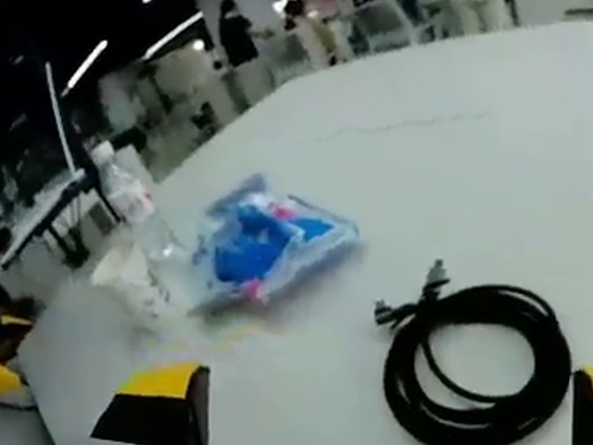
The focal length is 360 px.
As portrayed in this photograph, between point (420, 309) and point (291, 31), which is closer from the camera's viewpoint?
point (420, 309)

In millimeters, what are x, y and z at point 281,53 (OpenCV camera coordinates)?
(-186, -1413, 2821)

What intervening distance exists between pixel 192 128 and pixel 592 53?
5.196 metres

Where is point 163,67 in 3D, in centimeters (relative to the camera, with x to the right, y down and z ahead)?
(-217.3, -230.3, 496.0)

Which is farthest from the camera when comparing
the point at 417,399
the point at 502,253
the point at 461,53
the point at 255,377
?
the point at 461,53

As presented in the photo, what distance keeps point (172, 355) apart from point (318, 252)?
17.9cm

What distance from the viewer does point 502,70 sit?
0.518 metres

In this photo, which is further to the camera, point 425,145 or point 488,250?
point 425,145

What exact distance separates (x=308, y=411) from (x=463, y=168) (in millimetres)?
277

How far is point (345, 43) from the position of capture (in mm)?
2920

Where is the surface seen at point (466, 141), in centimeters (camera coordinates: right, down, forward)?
(19.5, -9.5, 37.8)

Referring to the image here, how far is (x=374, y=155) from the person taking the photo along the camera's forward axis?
452 millimetres

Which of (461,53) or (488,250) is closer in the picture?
(488,250)

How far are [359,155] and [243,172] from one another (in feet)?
0.766

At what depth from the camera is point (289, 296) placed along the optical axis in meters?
0.309

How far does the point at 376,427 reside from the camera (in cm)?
18.1

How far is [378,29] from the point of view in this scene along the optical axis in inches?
96.90

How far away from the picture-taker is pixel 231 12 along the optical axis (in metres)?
3.201

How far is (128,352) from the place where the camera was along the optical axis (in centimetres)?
35.5

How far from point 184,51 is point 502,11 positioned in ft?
14.699

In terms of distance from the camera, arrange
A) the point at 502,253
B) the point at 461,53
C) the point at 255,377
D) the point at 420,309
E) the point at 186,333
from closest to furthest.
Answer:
the point at 420,309, the point at 502,253, the point at 255,377, the point at 186,333, the point at 461,53

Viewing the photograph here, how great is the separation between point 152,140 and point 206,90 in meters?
1.354

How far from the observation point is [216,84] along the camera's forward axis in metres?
4.176
